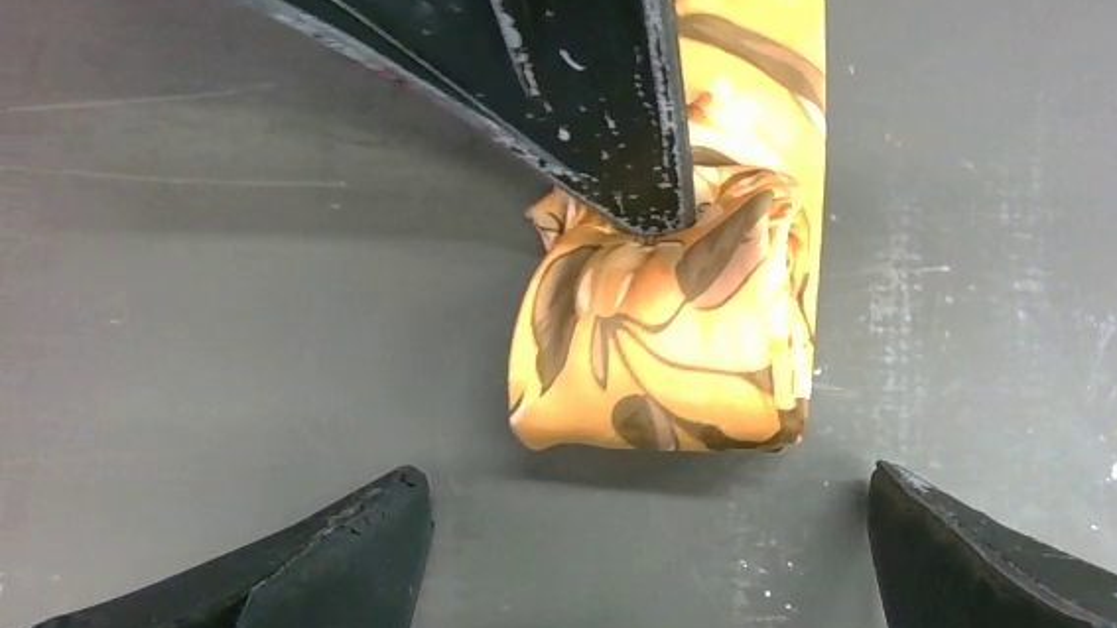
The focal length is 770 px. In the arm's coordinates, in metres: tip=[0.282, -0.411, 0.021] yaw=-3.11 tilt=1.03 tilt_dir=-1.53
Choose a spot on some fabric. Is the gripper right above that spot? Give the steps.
Fabric: pixel (672, 345)
Going straight down, the gripper lands at: (645, 486)
Offset right in the picture ≈ 0.006 m
Offset up in the picture ≈ 0.024 m
Picture right, in the arm's axes = (cos(yaw), sin(yaw)) = (cos(-3.11), sin(-3.11)) = (-1.000, -0.032)
Picture up, in the arm's axes = (-sin(yaw), cos(yaw)) = (0.032, -1.000)
Move = offset right · picture right + offset up · picture up = 0.006 · (-1.000, -0.032) + 0.024 · (0.032, -1.000) = (-0.005, -0.024) m
New position = tip + move = (0.282, -0.411) + (-0.005, -0.024) = (0.277, -0.435) m
Distance to move = √((-0.005)² + (-0.024)²) = 0.025 m
Lined up (within 0.02 m)? 0.025 ≥ 0.02, so no
